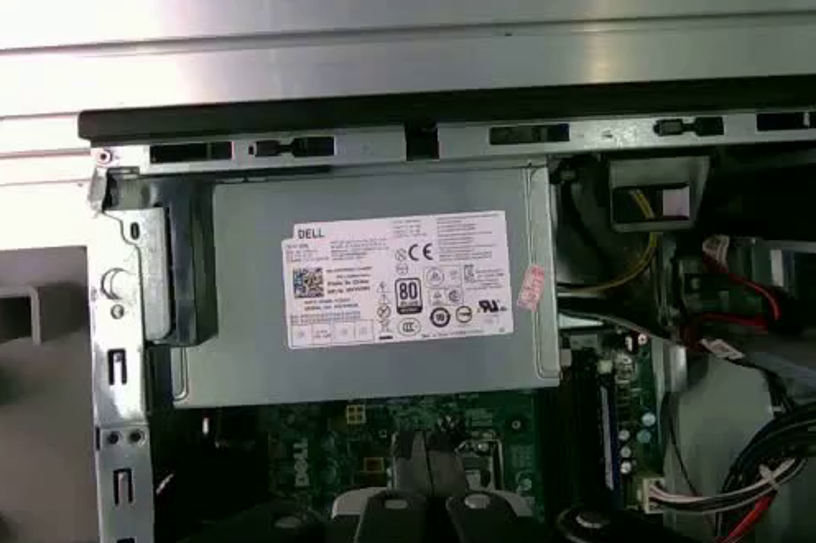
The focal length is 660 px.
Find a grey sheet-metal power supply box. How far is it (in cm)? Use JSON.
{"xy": [239, 295], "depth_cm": 22.3}
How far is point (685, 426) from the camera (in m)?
0.38
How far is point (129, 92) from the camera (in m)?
0.38
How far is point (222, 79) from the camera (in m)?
0.38
